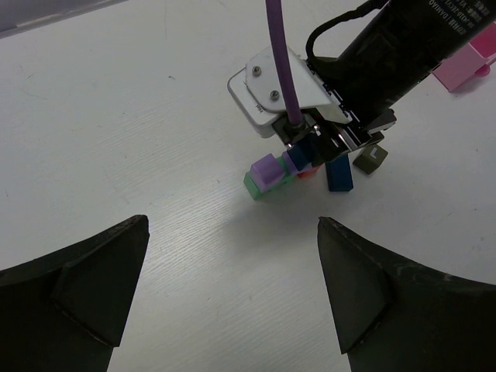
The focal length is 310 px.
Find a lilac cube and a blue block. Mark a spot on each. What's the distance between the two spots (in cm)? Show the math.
Lilac cube: at (267, 172), depth ≈ 34.9 cm
Blue block: at (338, 170), depth ≈ 41.1 cm
Difference across the image ≈ 10.1 cm
Depth difference = 41.1 − 34.9 = 6.2 cm
Total distance = √(difference across the image² + depth difference²) = √(10.1² + 6.2²) = 11.9 cm
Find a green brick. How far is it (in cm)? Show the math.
Location: (373, 155)
Edge pixels: (362, 170), (379, 146)
Size in pixels = √((379 − 362)² + (170 − 146)²) = 29 px
Real size ≈ 3.9 cm
Distance from the camera = focal length × real size / size in pixels = 310 × 3.9 / 29 = 41.7 cm
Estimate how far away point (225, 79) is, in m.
0.459
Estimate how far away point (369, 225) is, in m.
0.404
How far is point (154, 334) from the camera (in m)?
0.335
